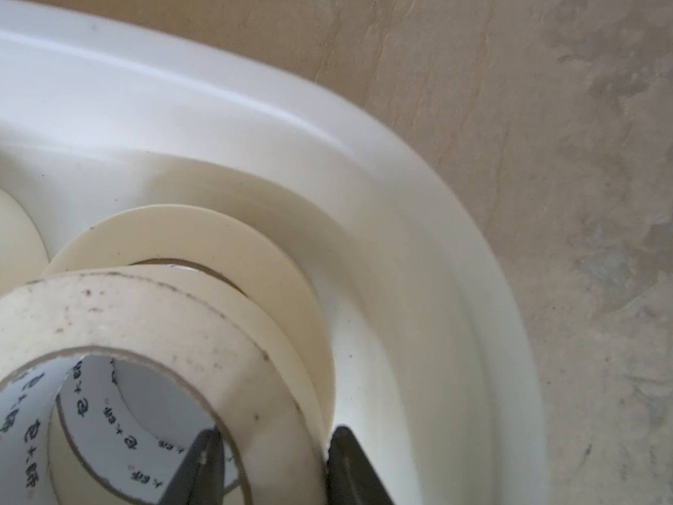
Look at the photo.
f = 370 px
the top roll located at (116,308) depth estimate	8.6 centimetres
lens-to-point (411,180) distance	7.9 centimetres
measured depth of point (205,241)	12.4 centimetres
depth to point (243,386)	8.8 centimetres
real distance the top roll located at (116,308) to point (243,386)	3.6 centimetres
